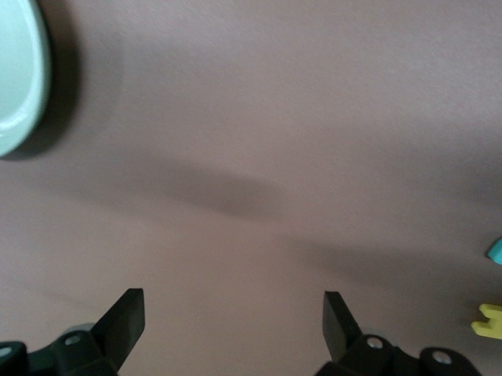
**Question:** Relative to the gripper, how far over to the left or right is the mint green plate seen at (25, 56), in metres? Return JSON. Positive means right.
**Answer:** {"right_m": -0.175}

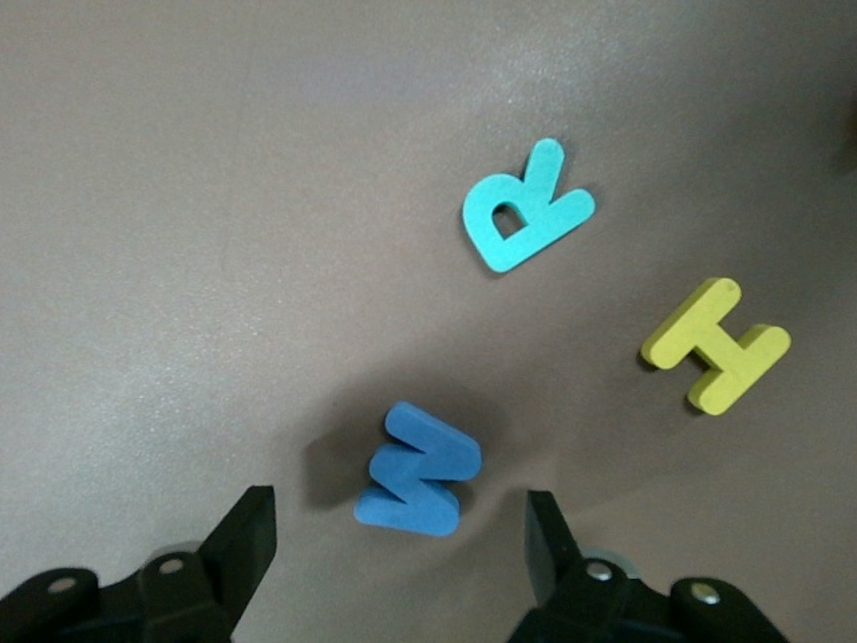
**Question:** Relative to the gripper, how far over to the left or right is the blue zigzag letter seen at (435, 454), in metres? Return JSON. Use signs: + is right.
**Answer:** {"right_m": 0.011}

